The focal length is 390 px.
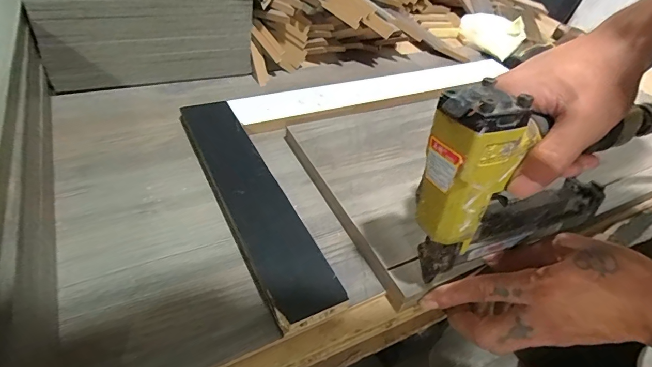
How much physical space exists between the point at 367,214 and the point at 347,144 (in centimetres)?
10.4

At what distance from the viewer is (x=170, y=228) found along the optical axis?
1.092 ft

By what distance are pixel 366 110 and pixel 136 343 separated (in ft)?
1.171

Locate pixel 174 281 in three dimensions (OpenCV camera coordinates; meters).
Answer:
(-0.115, 0.075, 0.296)

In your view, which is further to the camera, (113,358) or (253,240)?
(253,240)

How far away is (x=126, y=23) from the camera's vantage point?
431 millimetres

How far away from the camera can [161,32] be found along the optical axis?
1.494 feet

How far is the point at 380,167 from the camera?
0.404 meters

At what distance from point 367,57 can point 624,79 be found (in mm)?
444

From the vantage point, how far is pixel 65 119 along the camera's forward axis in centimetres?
42.4

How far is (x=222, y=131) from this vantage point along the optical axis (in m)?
0.417

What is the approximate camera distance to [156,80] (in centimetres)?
48.7

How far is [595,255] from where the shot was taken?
0.269m

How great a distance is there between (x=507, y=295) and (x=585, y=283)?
0.050 meters

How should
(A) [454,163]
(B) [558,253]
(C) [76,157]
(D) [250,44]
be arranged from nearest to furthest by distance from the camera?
1. (A) [454,163]
2. (B) [558,253]
3. (C) [76,157]
4. (D) [250,44]

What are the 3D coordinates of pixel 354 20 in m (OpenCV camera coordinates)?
(0.039, -0.227, 0.543)

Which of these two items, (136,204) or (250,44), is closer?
(136,204)

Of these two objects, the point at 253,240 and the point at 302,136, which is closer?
the point at 253,240

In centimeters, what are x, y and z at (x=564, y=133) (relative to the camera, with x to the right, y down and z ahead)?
(14.0, -2.9, 22.7)

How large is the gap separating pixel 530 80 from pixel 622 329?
0.180 metres

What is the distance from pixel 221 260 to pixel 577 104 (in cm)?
27.2

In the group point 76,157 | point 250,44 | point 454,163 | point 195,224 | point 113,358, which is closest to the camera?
point 454,163

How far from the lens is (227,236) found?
335 mm
